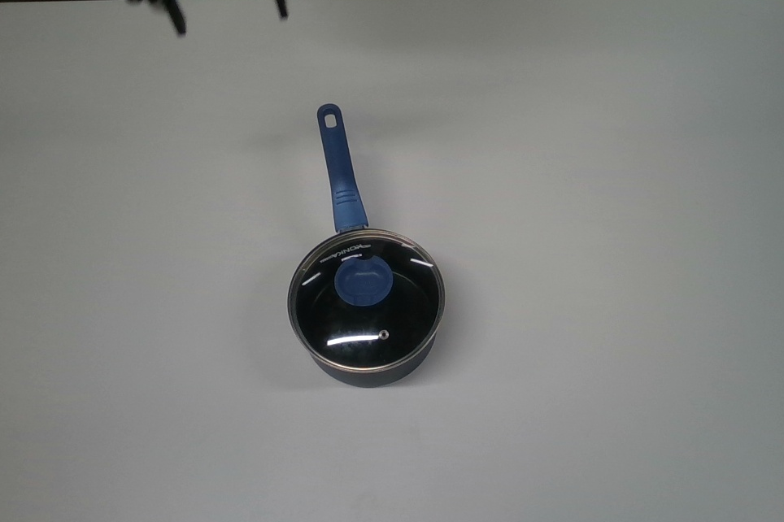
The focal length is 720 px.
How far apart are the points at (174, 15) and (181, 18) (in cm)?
2.0
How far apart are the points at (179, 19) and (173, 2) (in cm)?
1.6
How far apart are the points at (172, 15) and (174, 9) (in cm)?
0.7
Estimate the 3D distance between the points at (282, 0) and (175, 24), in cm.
9.7
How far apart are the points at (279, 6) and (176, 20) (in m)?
0.090
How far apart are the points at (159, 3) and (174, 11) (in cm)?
1.7
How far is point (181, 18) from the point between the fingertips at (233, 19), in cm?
4.5
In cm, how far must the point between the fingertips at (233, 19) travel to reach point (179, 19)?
4.6
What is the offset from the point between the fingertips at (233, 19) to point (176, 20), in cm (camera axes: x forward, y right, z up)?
-2.3, -4.3, -0.8
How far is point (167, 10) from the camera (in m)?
0.626
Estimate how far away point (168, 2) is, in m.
0.623
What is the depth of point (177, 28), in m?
0.644
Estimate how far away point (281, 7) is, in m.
0.646
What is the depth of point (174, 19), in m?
0.635
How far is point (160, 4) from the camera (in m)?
0.618
